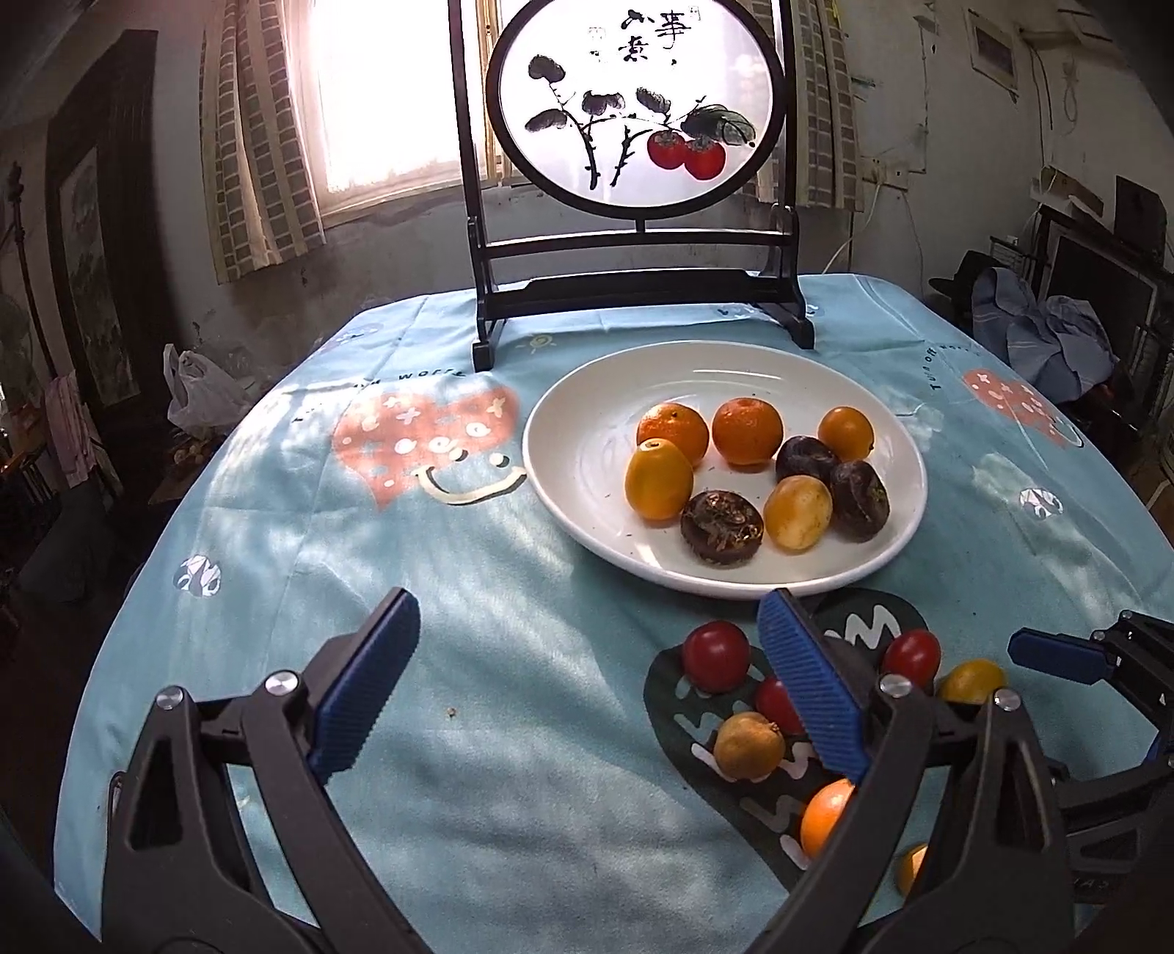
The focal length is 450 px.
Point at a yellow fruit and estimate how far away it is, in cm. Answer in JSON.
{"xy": [658, 481], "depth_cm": 22.9}
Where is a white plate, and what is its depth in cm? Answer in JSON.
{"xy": [580, 432], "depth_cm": 30.9}
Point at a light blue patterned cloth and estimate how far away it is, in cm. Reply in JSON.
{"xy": [532, 796], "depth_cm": 14.1}
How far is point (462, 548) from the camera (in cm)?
24.8
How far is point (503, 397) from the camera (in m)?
0.37
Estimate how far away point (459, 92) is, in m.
0.32
